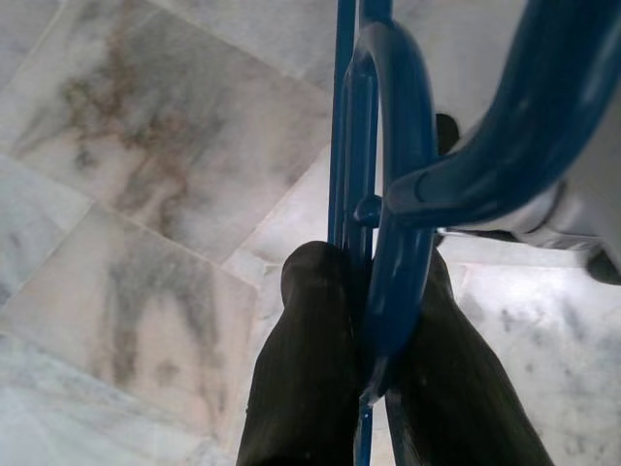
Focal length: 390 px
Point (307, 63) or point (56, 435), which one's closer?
Point (307, 63).
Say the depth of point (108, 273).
About 25.9 inches.
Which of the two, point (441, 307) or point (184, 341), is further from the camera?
Point (184, 341).
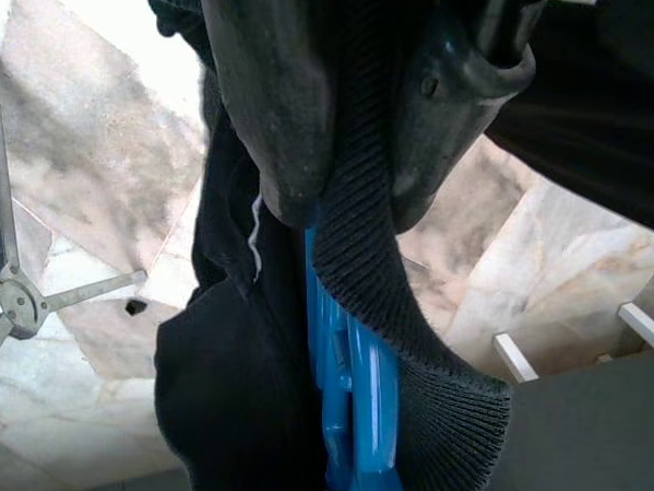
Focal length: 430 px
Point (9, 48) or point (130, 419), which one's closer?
Point (9, 48).
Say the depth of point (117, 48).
About 26.1 inches.
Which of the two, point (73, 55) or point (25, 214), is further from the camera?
Point (25, 214).
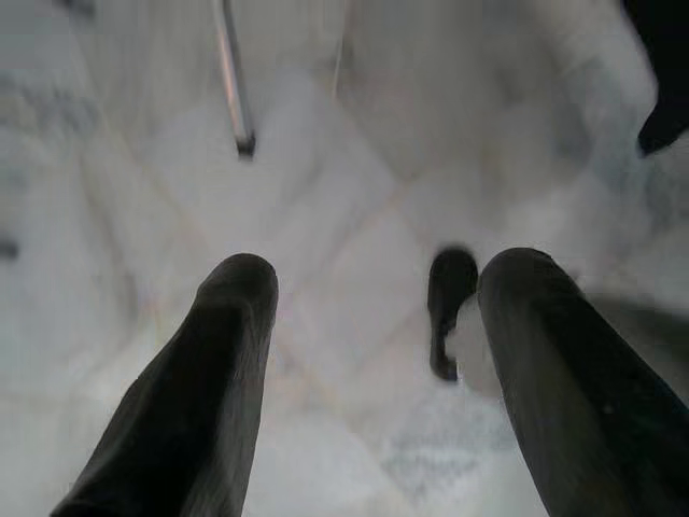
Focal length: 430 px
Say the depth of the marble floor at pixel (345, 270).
About 24.8 inches.
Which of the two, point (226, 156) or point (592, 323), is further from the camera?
Point (226, 156).
